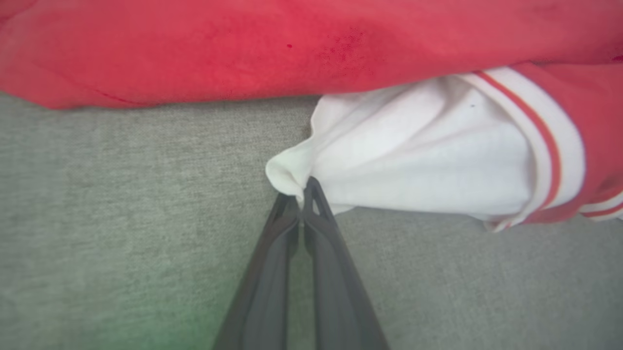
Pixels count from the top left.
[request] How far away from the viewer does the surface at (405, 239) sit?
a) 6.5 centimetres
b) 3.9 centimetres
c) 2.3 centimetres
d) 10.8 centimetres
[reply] d) 10.8 centimetres
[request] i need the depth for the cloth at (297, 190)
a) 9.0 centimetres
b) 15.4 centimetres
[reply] a) 9.0 centimetres
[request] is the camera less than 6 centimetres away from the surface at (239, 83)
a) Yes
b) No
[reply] b) No
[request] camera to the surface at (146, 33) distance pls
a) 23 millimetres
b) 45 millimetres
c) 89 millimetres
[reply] c) 89 millimetres
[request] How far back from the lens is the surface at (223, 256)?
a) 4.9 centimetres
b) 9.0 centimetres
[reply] b) 9.0 centimetres
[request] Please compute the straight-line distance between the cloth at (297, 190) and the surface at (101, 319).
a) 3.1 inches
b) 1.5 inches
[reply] a) 3.1 inches
